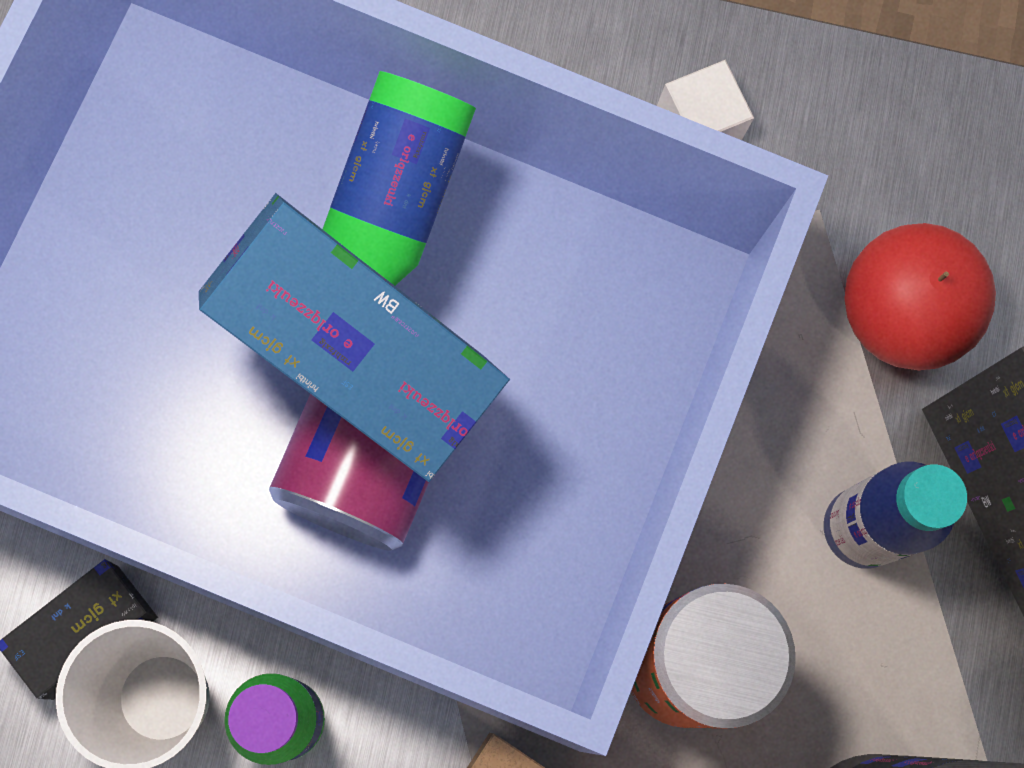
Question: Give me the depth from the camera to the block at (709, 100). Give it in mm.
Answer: 908 mm

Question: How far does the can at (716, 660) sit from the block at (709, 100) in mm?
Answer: 318 mm

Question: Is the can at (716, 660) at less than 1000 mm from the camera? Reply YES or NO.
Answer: YES

